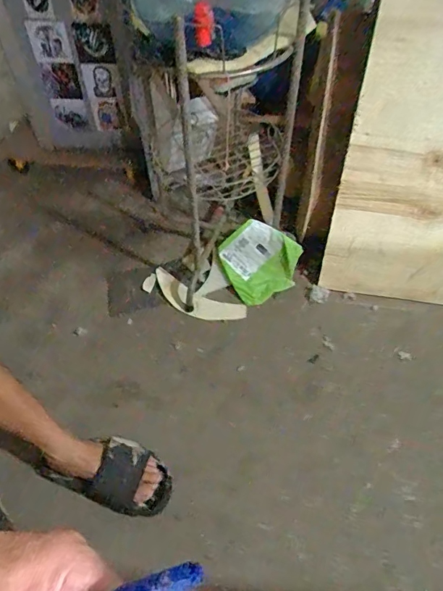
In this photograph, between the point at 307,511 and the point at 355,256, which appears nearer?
the point at 307,511

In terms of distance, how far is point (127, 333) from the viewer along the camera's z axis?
1.06 meters

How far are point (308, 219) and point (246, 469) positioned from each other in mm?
640

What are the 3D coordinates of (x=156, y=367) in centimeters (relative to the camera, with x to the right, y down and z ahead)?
(-15.3, 17.0, 99.1)

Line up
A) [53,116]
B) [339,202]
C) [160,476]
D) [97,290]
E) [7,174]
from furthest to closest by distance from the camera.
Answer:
[7,174], [53,116], [97,290], [339,202], [160,476]

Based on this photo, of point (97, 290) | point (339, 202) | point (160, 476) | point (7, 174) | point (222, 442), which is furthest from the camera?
point (7, 174)

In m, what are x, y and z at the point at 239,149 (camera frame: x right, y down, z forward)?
(0.047, -0.368, 1.063)

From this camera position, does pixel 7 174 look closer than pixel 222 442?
No

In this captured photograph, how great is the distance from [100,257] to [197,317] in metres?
0.40

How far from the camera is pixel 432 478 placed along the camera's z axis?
0.83 metres

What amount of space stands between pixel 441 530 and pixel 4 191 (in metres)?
1.55

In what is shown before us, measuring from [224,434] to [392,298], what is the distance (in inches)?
21.94

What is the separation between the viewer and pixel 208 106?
108.9 cm

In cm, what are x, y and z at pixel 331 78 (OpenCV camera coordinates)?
(22.5, -44.3, 85.9)

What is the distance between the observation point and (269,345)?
1.01 m

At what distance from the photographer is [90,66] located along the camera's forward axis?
1185 millimetres

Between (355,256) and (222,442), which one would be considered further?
(355,256)

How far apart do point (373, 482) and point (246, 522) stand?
0.26 metres

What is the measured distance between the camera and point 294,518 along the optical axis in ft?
2.58

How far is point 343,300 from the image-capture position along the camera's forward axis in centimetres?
109.5

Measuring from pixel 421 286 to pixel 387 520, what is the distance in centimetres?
55.1

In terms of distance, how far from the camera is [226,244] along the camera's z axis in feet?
3.55

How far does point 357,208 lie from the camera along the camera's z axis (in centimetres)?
100.2
